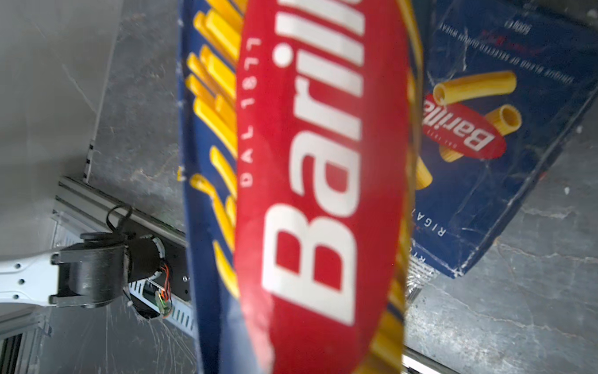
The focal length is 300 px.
**What is the depth value of pixel (476, 79)?
1. 102.4 centimeters
2. 25.1 centimeters
3. 50.7 centimeters
4. 12.4 centimeters**
2. 25.1 centimeters

**Could you estimate how far pixel (470, 19) is from the camera?
1. 14.9 centimeters
2. 25.1 centimeters
3. 42.1 centimeters**
2. 25.1 centimeters

**Report the depth value at pixel (172, 307).
1. 48.6 centimeters
2. 68.7 centimeters
3. 34.4 centimeters**
1. 48.6 centimeters

**Quick one: depth of pixel (575, 66)?
1. 6.3 centimeters
2. 22.3 centimeters
3. 11.9 centimeters**
2. 22.3 centimeters

**how far apart pixel (470, 19) and pixel (172, 307)
1. 11.6 centimeters
2. 24.7 centimeters
3. 5.4 centimeters
4. 52.7 centimeters**
4. 52.7 centimeters

